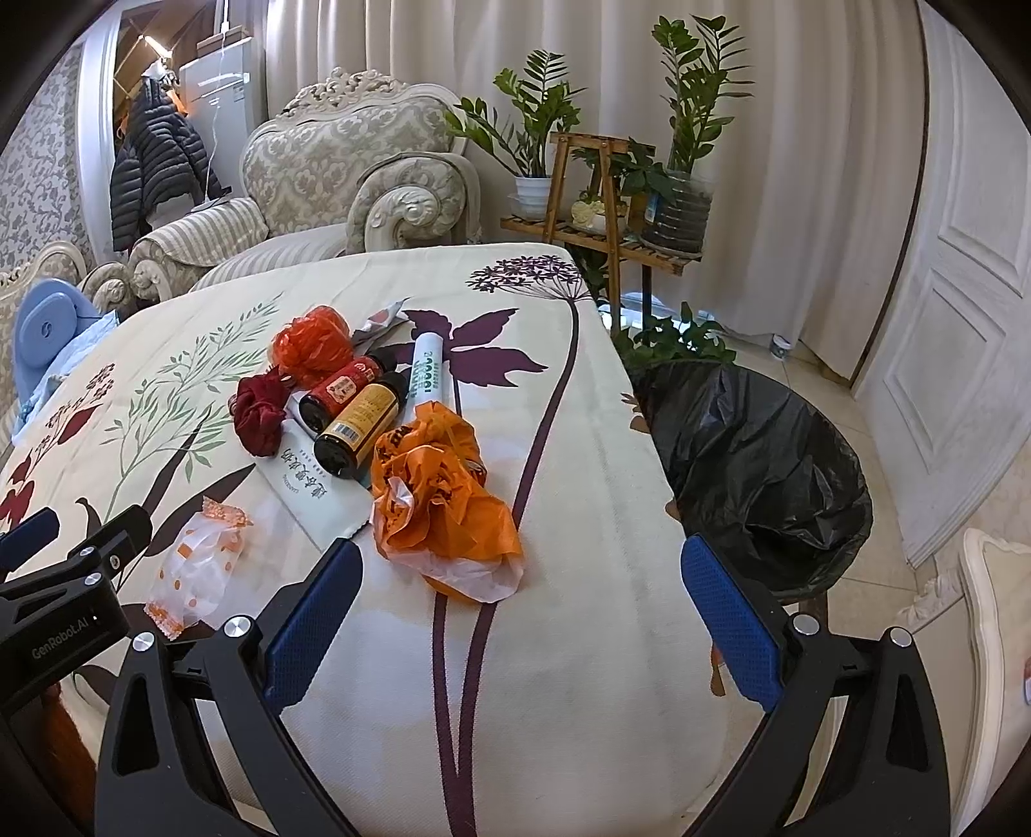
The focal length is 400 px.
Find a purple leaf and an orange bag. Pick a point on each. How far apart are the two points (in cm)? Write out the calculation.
Purple leaf: at (484, 364), depth ≈ 24.7 cm
Orange bag: at (438, 521), depth ≈ 13.0 cm
Offset in the image plane ≈ 7.3 cm
Depth offset = 24.7 − 13.0 = 11.7 cm
Distance = √(offset in the image plane² + depth offset²) = √(7.3² + 11.7²) = 13.8 cm
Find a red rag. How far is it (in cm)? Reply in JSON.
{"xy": [263, 396], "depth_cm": 19.9}
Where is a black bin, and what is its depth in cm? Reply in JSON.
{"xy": [764, 478], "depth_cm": 35.7}
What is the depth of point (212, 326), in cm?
32.5
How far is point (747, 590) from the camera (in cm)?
7.8
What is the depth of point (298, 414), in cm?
20.4
